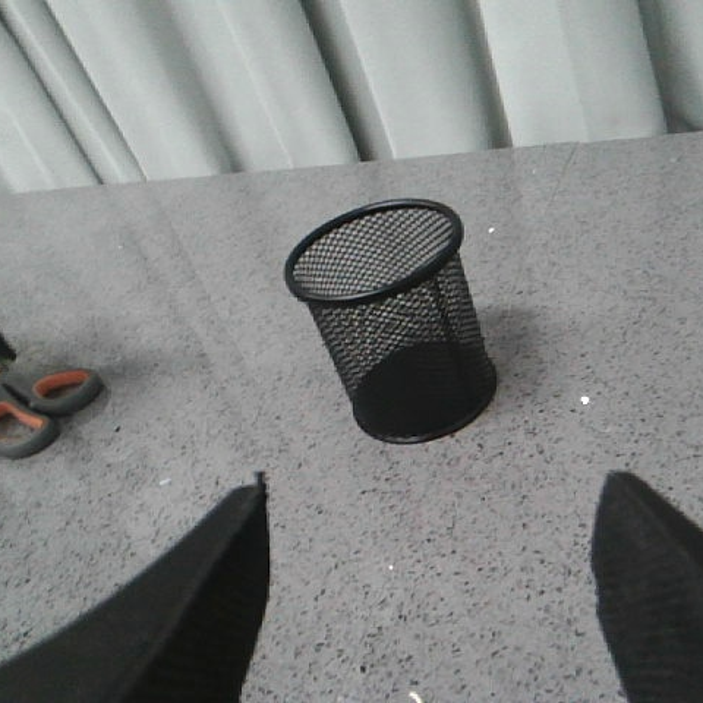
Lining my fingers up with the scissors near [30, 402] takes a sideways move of 26.3 cm left.
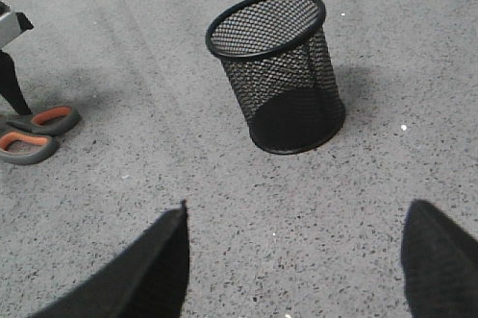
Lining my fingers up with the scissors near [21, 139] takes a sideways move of 25.7 cm left.
